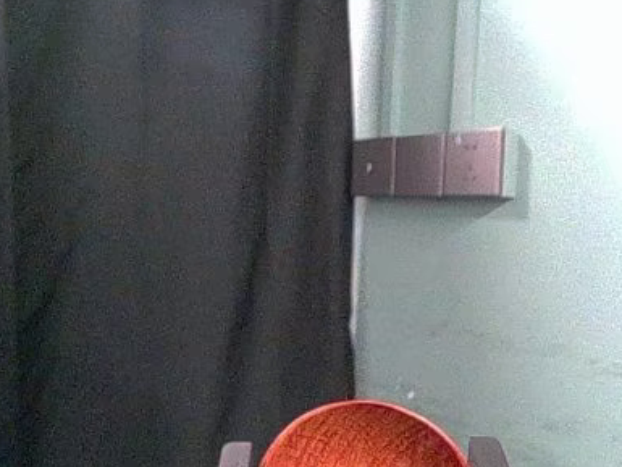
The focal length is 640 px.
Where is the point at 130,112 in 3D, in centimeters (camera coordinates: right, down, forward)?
(-24.2, -16.2, 85.0)

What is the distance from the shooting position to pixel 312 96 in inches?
37.61

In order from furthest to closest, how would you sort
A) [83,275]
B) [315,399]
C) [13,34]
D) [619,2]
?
[315,399], [83,275], [13,34], [619,2]

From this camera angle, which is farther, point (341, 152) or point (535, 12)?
point (341, 152)

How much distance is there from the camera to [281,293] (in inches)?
38.63

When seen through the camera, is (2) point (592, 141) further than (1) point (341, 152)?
No

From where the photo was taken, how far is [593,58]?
0.731 m

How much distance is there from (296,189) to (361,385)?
329 mm

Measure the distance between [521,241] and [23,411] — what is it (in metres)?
0.677

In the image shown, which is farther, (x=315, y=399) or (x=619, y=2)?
(x=315, y=399)

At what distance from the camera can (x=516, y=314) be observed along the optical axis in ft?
2.668

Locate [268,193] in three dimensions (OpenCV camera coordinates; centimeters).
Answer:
(-6.3, -6.1, 96.1)

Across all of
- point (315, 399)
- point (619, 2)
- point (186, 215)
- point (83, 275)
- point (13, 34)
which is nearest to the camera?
point (619, 2)

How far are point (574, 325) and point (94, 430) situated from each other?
0.647 m

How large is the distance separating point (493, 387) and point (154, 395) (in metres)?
0.475

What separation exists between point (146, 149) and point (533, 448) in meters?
0.638

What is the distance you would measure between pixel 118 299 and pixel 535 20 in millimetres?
655

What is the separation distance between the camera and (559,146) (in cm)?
76.5

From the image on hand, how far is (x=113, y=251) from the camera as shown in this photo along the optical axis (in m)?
0.864

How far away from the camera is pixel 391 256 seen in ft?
3.172

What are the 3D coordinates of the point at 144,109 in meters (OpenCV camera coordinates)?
(-0.224, -0.168, 0.858)

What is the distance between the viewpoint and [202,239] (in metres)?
0.925

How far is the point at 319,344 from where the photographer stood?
996 mm
